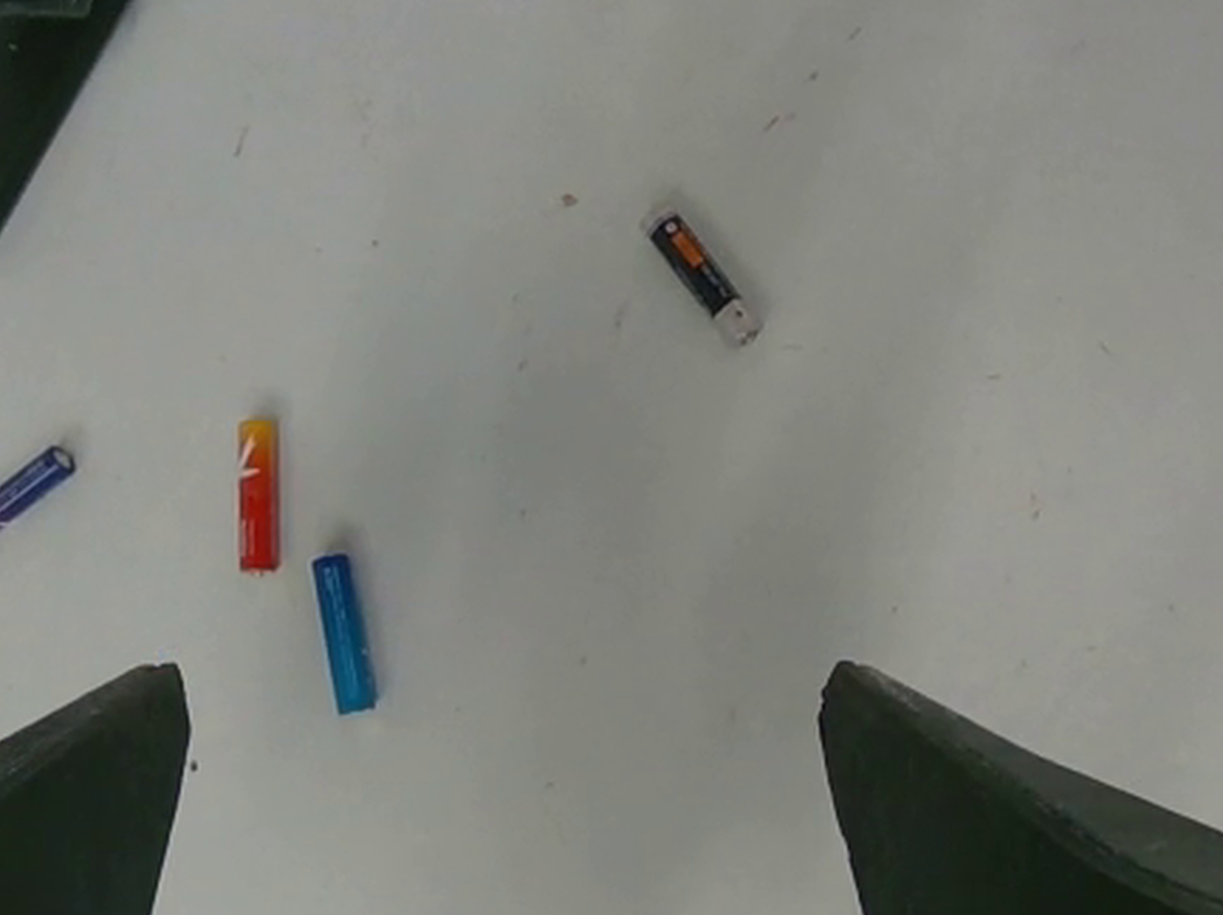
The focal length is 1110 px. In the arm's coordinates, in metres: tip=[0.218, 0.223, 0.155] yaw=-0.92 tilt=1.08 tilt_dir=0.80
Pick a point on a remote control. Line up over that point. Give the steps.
Remote control: pixel (12, 131)
Spot straight below the gripper: (664, 717)
Offset right in the image ≈ -0.192 m
Offset up in the image ≈ 0.183 m
Image right, in the arm's axes = (cos(yaw), sin(yaw)) = (cos(-0.92), sin(-0.92)) = (0.606, -0.796)
Image up, in the arm's axes = (-sin(yaw), cos(yaw)) = (0.796, 0.606)
Move = offset right · image right + offset up · image up = -0.192 · (0.606, -0.796) + 0.183 · (0.796, 0.606) = (0.029, 0.264) m
New position = tip + move = (0.218, 0.223) + (0.029, 0.264) = (0.247, 0.487) m
Distance to move = √(0.029² + 0.264²) = 0.266 m
Lined up to begin with (within 0.02 m)? 0.266 ≥ 0.02, so no
